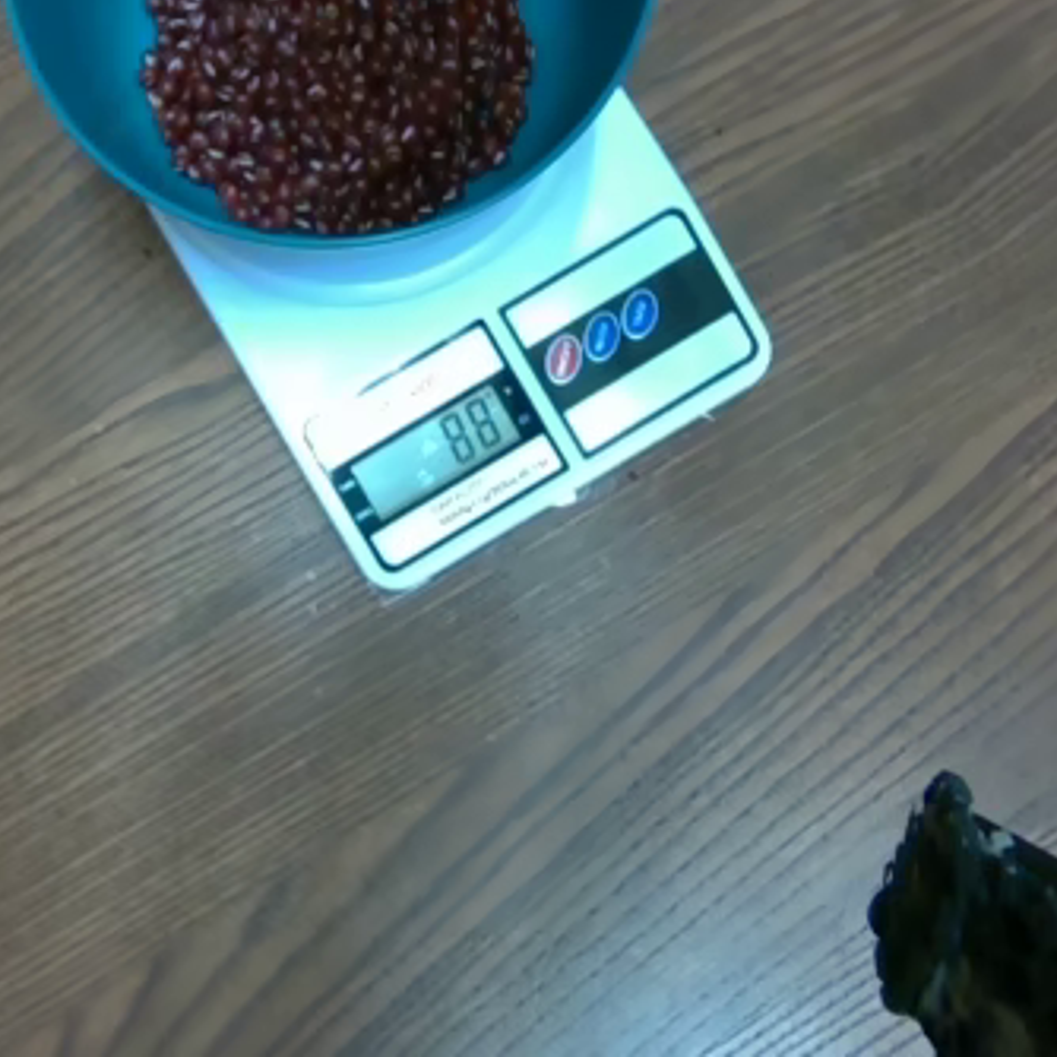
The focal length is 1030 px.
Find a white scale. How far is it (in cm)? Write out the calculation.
Pixel: (476, 359)
Opposite edges: (271, 411), (682, 181)
Apparent span = √((682 − 271)² + (411 − 181)²) = 471 px
Real span ≈ 15.3 cm
Distance = focal length × real span / apparent span = 1030 × 15.3 / 471 = 33.5 cm
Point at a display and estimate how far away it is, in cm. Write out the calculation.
Pixel: (469, 435)
Opposite edges: (367, 493), (507, 411)
Apparent span = √((507 − 367)² + (493 − 411)²) = 162 px
Real span ≈ 5.2 cm
Distance = focal length × real span / apparent span = 1030 × 5.2 / 162 = 33.1 cm
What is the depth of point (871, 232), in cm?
35.3
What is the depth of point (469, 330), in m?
0.331
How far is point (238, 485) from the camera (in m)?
0.348
